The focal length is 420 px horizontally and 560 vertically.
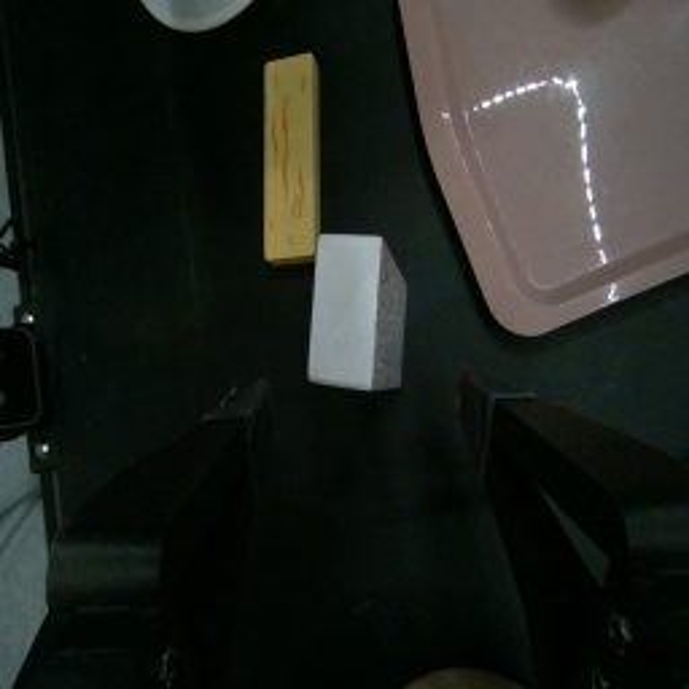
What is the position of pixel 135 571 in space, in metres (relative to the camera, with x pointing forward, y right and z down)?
(0.052, -0.026, 0.021)

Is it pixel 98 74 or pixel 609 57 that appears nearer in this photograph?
pixel 609 57

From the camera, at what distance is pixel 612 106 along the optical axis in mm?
185

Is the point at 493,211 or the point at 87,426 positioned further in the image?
the point at 87,426

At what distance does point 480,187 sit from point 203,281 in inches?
5.83

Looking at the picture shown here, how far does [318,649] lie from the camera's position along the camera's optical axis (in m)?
0.21

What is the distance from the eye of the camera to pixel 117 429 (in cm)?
23.9

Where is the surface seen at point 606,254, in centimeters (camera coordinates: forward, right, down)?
(18.3, 11.4, -2.9)

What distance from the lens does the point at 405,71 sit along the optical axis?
21.2cm

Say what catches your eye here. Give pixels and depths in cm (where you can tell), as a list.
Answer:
- rice box (359,313)
- pink tray (571,149): 18.8 cm
- egg block (289,160): 21.1 cm

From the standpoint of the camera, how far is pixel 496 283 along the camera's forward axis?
188 mm

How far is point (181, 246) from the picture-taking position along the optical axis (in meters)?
0.24

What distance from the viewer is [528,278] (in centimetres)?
19.0

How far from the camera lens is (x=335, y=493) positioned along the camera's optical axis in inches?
8.22

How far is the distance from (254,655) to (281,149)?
7.59 inches

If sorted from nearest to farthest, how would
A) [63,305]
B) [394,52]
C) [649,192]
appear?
[649,192], [394,52], [63,305]

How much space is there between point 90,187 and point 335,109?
0.506ft

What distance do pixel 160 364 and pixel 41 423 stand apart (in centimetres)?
7.7
